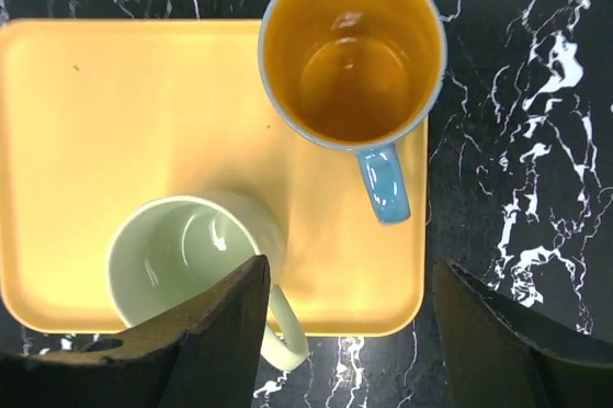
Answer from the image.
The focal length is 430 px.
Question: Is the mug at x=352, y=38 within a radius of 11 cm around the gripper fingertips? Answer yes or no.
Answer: No.

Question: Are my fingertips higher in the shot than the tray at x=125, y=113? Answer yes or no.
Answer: No.

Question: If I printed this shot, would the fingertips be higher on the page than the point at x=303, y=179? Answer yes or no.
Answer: No.

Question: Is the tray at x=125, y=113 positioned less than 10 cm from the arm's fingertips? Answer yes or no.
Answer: No.

